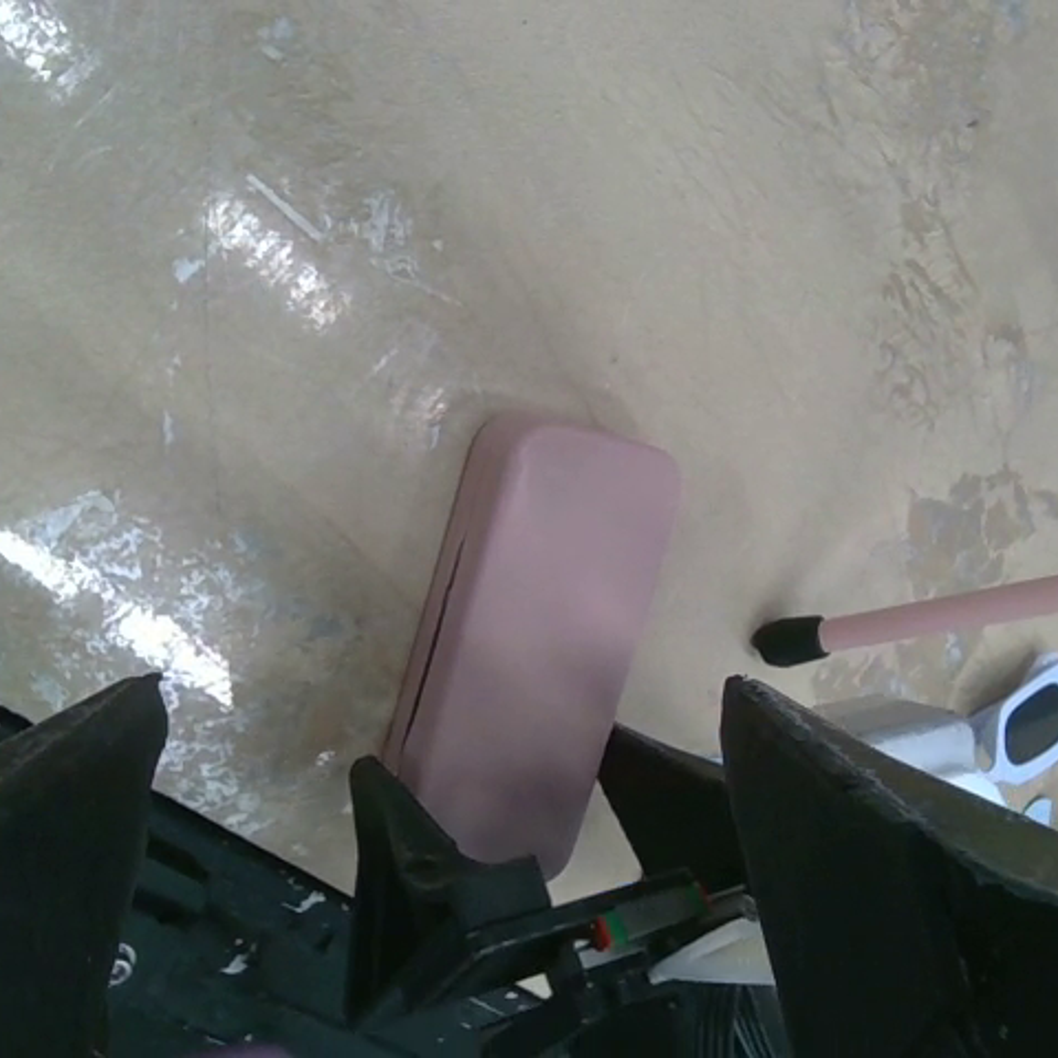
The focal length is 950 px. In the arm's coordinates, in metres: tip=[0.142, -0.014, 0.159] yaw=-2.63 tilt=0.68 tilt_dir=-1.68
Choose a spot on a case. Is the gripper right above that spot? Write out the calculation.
Case: at (441, 695)
Where the gripper would land: (238, 475)
Gap right in the image ≈ 0.053 m
Gap up in the image ≈ -0.070 m
Image right, in the arm's axes = (cos(yaw), sin(yaw)) = (cos(-2.63), sin(-2.63)) = (-0.872, -0.490)
Image up, in the arm's axes = (-sin(yaw), cos(yaw)) = (0.490, -0.872)
Move = gap right · image right + gap up · image up = 0.053 · (-0.872, -0.490) + (-0.070) · (0.490, -0.872) = (-0.081, 0.035) m
Goal = tip + move = (0.142, -0.014) + (-0.081, 0.035) = (0.061, 0.021) m
Length of the move = √((-0.081)² + 0.035²) = 0.088 m
Lined up (within 0.02 m)? 0.088 ≥ 0.02, so no
